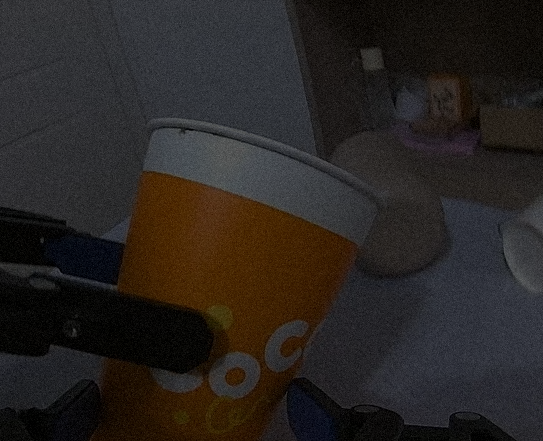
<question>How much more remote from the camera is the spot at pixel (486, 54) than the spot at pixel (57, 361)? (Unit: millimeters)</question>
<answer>492 mm</answer>
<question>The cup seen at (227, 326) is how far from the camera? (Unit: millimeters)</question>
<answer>120 mm</answer>
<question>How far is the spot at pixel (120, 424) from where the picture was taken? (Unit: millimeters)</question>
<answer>123 mm</answer>
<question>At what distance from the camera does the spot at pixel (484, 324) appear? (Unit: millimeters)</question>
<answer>256 mm</answer>
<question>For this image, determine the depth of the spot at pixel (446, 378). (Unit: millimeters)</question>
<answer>225 mm</answer>
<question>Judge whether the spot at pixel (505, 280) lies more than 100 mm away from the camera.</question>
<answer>yes</answer>
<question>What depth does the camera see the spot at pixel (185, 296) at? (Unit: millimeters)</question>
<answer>118 mm</answer>
